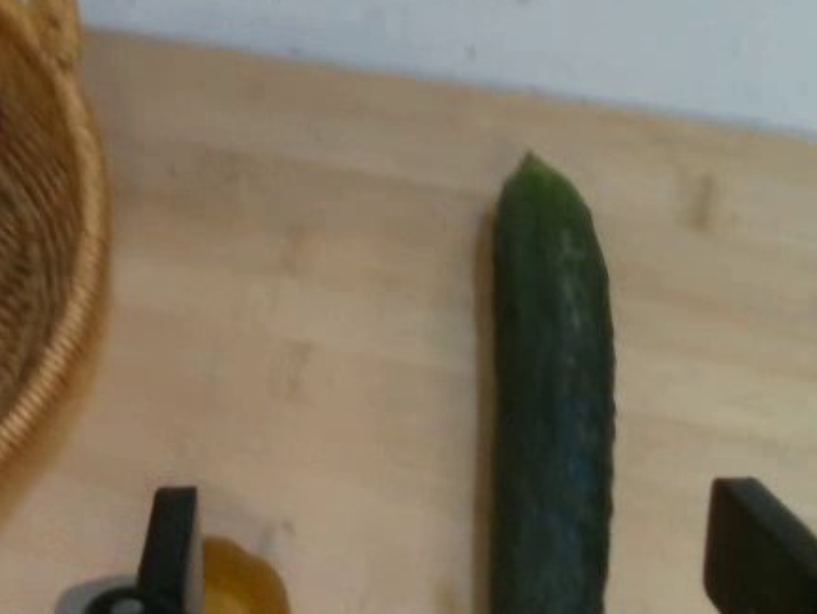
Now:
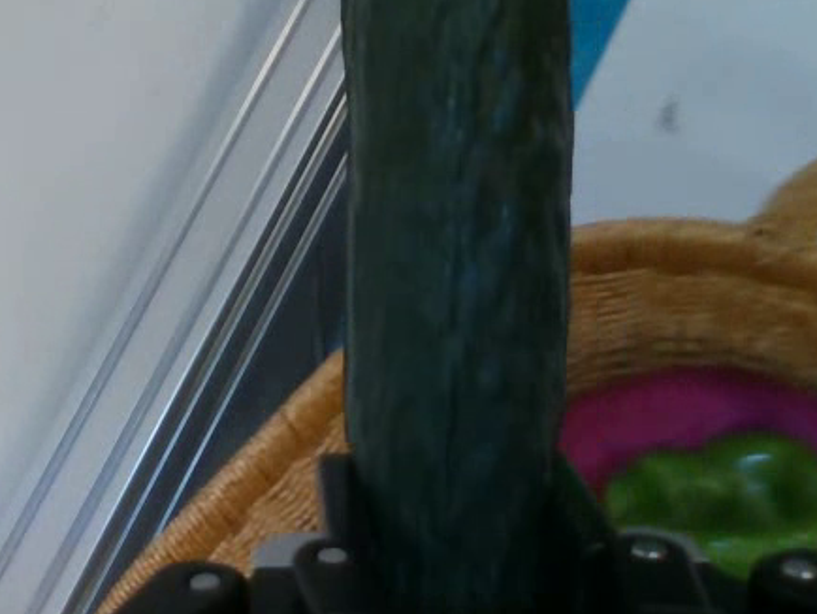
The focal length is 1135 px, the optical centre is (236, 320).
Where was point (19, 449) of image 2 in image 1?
out of view
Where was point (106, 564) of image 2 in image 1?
out of view
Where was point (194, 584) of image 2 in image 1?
on the gripper
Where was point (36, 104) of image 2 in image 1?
out of view
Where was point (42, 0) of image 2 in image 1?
out of view
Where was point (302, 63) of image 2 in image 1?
out of view
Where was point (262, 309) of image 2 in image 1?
out of view
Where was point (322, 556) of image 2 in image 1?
on the gripper
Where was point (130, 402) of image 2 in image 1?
out of view
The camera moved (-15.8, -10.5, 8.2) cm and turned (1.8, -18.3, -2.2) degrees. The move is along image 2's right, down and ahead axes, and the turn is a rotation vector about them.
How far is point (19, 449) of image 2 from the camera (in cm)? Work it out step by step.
Same point in image 1: out of view, so can't triangulate
Estimated depth ≈ 59.4 cm
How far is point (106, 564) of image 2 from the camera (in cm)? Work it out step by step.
Same point in image 1: out of view, so can't triangulate
Estimated depth ≈ 57.0 cm
